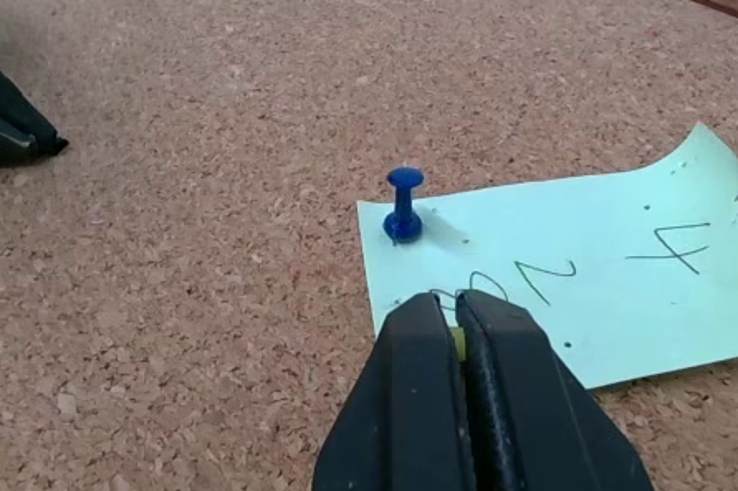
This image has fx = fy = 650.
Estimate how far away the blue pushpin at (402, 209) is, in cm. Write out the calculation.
Real span: about 1.5 cm
Opposite edges: (401, 243), (404, 167)
Span in the image = sqrt((404 - 401)^2 + (243 - 167)^2) = 76 px
Distance from the camera = focal length * real span / span in the image = 650 * 1.5 / 76 = 12.8 cm
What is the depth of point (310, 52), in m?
0.182
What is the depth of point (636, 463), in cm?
6.5
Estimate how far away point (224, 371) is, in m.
0.109
